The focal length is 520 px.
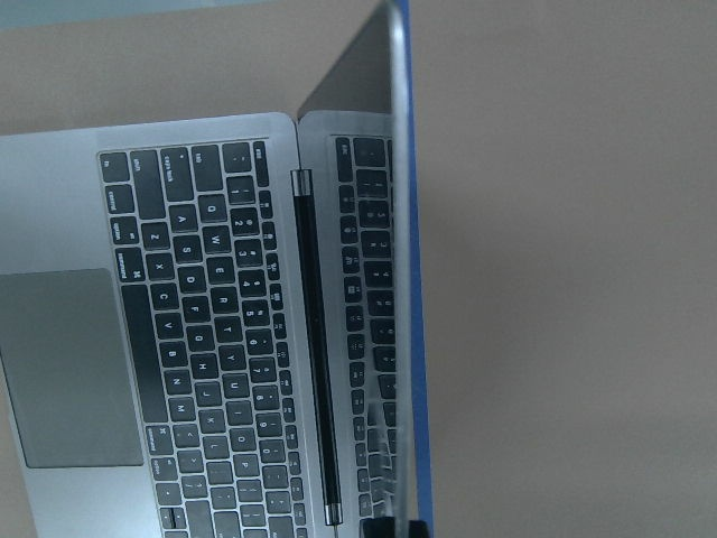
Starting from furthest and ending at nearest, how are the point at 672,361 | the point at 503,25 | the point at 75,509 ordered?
the point at 75,509 → the point at 672,361 → the point at 503,25

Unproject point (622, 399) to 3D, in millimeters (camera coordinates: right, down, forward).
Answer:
(172, 84, 338)

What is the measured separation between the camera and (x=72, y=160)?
0.31 m

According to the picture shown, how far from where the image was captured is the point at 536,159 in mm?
308

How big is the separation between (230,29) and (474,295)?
215mm

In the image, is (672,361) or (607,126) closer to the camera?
(607,126)

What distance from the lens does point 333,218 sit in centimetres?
31.0

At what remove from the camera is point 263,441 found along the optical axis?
1.125 ft

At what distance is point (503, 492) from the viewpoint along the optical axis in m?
0.36

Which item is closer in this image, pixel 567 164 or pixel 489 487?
pixel 567 164

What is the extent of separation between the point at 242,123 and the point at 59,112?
11.1cm

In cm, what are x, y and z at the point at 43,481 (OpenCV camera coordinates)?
(-21.4, 14.3, 35.1)

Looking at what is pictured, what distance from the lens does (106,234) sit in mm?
312

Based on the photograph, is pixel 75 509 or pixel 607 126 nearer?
pixel 607 126

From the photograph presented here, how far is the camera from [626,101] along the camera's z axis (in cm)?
29.8

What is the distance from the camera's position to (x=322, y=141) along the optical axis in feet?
0.99

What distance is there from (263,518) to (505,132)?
0.965ft

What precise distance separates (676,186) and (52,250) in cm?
37.5

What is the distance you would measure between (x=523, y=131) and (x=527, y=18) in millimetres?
62

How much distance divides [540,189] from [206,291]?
21.2 cm

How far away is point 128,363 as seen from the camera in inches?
12.97

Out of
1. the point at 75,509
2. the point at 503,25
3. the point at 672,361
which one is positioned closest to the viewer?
the point at 503,25

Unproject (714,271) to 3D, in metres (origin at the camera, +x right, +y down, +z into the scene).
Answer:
(0.216, 0.000, 0.315)
